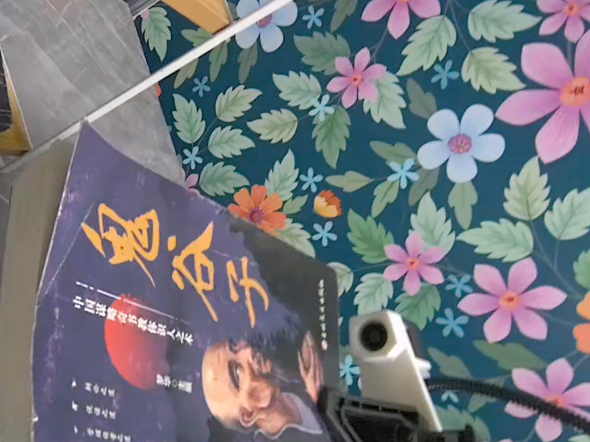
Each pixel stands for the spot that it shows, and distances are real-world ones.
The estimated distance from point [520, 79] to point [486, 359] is 32 cm.
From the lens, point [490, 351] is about 73 cm away.
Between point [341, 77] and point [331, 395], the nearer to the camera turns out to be point [331, 395].
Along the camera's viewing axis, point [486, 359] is 73 cm out.
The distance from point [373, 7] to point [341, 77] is 9 cm.
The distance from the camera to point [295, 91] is 75 cm.
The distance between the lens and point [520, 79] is 70 cm.
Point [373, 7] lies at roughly 73 cm from the camera.
